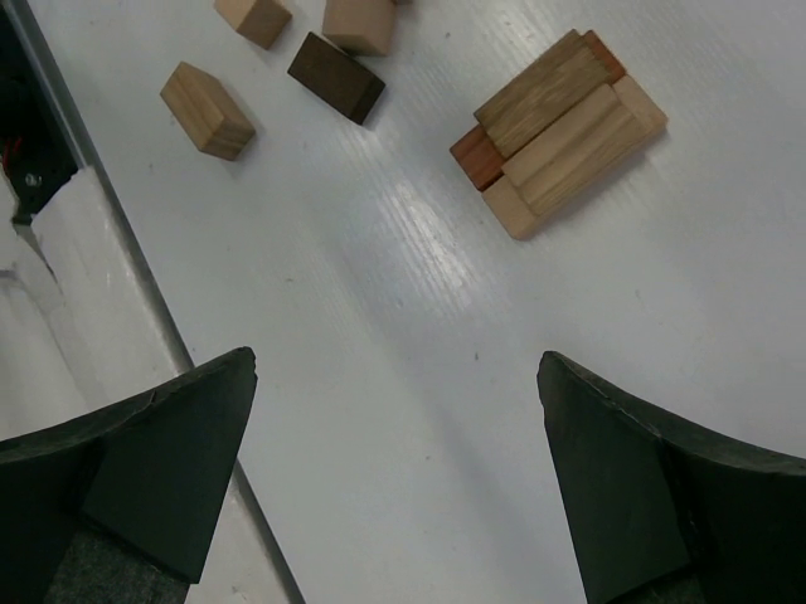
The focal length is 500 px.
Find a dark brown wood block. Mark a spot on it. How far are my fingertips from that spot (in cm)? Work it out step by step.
Where the fingertips would meet: pixel (395, 361), depth ≈ 14.9 cm
Dark brown wood block: pixel (336, 78), depth ≈ 29.7 cm
Ahead = object depth − fingertip depth = 29.7 − 14.9 = 14.8 cm
Right of the fingertips ≈ -4.0 cm
Down from the fingertips ≈ -15.1 cm
Total distance = √(ahead² + right² + down²) = √(14.8² + (-4.0)² + (-15.1)²) = 21.5 cm
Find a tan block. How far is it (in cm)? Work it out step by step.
Pixel: (359, 25)
Opposite edges: (323, 27), (393, 27)
Size in the image = 393 − 323 = 70 px
Physical size ≈ 4.1 cm
Distance = focal length × physical size ÷ size in the image = 500 × 4.1 ÷ 70 = 29.3 cm
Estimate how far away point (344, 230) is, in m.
0.31
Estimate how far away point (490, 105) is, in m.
0.24
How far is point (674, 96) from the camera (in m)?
0.24
